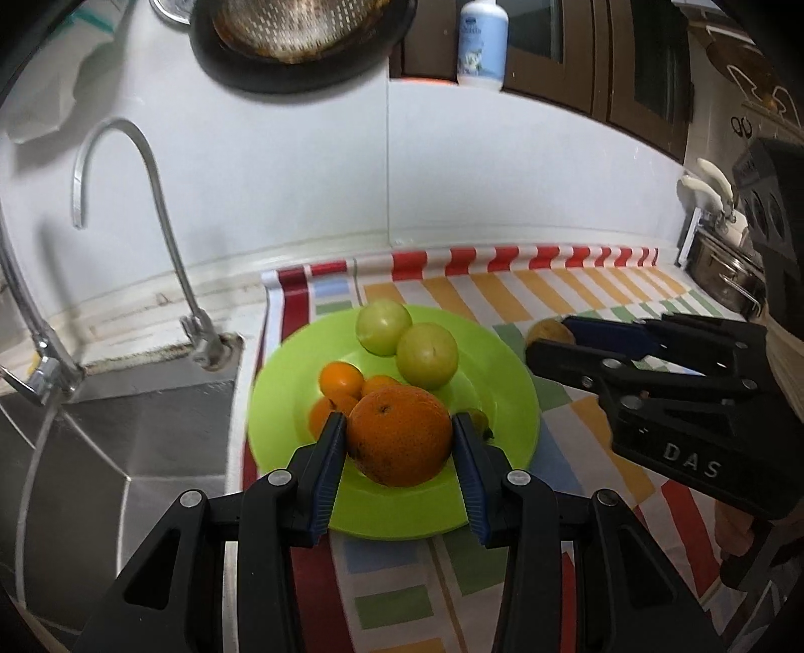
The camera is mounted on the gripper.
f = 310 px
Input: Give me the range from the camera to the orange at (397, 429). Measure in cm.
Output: About 10.1 centimeters
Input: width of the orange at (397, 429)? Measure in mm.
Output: About 38 millimeters
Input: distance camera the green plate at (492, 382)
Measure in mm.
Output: About 242 millimeters
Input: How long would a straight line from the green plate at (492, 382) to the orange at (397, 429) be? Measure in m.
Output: About 0.161 meters
